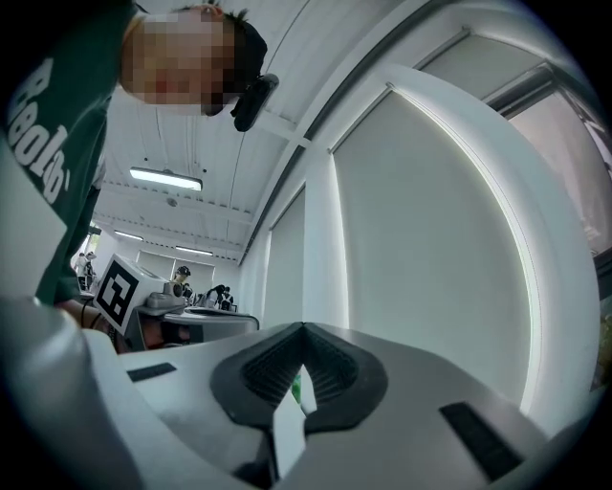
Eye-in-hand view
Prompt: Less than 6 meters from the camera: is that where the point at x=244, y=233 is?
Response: Yes.

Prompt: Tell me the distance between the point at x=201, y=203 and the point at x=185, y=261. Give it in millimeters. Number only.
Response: 3549

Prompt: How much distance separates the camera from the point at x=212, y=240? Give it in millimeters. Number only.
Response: 3664

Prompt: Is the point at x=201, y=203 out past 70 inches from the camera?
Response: Yes.

